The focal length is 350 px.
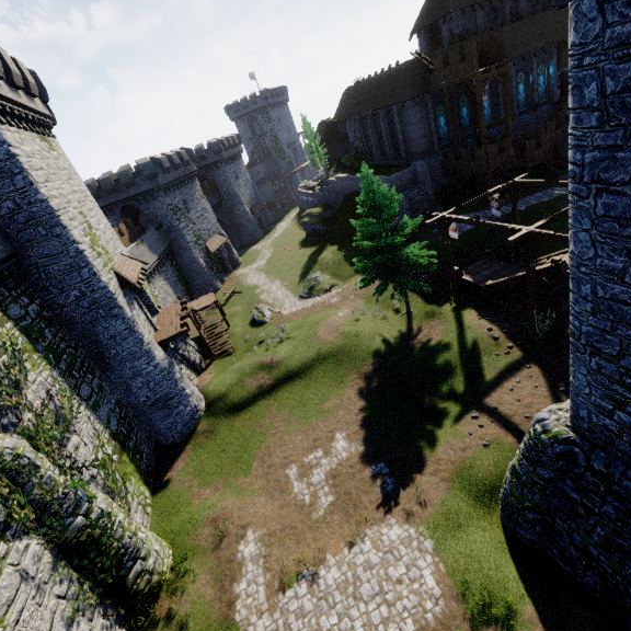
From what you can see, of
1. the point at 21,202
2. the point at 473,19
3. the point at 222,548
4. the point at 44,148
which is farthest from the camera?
the point at 473,19

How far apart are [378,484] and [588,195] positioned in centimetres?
1410

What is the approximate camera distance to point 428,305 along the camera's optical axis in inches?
1014

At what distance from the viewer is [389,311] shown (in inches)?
1079

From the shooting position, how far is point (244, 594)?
13839mm

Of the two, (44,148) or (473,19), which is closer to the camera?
(44,148)

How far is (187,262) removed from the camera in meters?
44.0

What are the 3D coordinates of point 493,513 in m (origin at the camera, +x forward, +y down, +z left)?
(13.50, 7.54, -6.83)

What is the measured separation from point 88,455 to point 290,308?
2169 centimetres

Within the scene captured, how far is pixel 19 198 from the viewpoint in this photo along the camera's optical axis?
1701 centimetres

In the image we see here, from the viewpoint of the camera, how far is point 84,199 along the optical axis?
23.6m

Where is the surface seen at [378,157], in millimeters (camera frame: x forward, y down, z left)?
(42281, -19627, -7814)

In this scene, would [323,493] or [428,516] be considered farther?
[323,493]

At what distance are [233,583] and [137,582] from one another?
12.1 feet

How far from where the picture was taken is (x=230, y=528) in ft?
53.9

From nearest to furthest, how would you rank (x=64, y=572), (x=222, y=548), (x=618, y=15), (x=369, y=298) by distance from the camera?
(x=618, y=15)
(x=64, y=572)
(x=222, y=548)
(x=369, y=298)

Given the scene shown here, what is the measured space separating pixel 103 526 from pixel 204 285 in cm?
3476

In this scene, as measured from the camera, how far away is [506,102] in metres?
29.2

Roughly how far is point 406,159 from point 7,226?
34.3 m

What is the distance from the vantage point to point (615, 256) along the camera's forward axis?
6.07m

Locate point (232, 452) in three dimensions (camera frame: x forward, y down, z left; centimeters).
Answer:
(2148, 816, 491)

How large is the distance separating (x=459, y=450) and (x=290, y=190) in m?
72.8

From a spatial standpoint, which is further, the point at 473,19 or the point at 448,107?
the point at 473,19
